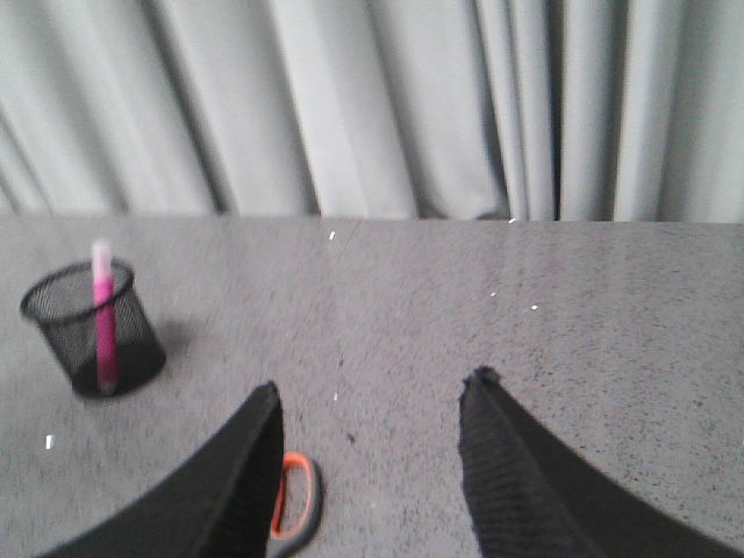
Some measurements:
How far to go forward till I'm level with the pink pen in m? Number only.
Answer: 0.327
How far left/right must the TCP travel to sit in line with the pink pen in m? Number only. Positive means right.
Answer: -0.222
